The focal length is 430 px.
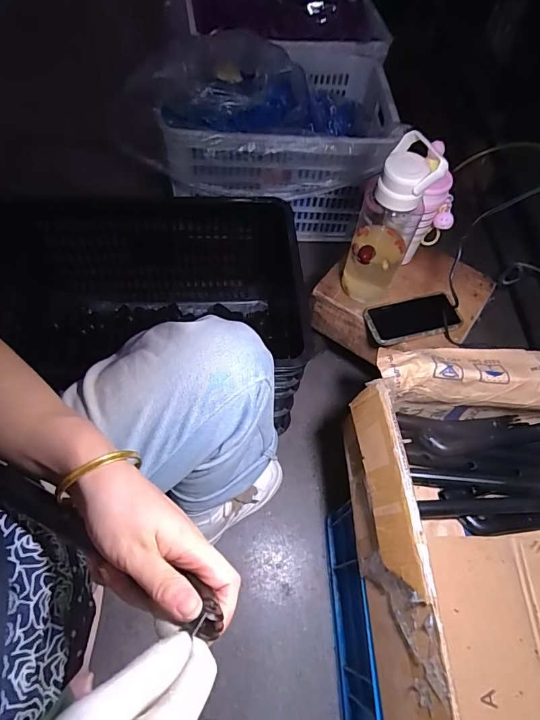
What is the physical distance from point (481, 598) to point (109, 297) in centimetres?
88.2

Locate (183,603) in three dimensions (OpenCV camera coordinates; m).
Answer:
(-0.053, 0.150, 0.267)

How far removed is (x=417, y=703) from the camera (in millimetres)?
450

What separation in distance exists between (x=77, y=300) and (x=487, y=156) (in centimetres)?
104.7

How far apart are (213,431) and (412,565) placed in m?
0.260

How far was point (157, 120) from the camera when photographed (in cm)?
86.5

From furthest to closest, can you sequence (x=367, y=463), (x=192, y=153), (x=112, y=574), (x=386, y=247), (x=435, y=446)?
(x=192, y=153) → (x=386, y=247) → (x=435, y=446) → (x=367, y=463) → (x=112, y=574)

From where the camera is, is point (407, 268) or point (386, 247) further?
point (407, 268)

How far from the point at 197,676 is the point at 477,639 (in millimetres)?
446

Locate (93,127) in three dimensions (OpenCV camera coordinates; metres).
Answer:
(-0.410, -0.540, 1.007)

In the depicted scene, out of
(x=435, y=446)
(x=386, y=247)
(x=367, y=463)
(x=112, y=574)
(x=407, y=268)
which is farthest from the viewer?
(x=407, y=268)

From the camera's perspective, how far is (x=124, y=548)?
0.914 feet

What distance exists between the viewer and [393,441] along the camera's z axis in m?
0.519

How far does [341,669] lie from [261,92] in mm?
1044

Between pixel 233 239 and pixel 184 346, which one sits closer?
pixel 184 346

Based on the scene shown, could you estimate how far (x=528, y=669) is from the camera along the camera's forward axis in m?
0.525

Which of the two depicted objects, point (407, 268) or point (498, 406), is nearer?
point (498, 406)

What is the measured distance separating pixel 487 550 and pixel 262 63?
91.5cm

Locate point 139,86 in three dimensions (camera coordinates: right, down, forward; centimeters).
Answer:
(-25.7, -54.0, 85.5)

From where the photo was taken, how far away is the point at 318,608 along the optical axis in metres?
0.750

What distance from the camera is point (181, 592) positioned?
272mm

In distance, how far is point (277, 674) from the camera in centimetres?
70.8

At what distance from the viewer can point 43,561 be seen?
32.9 cm
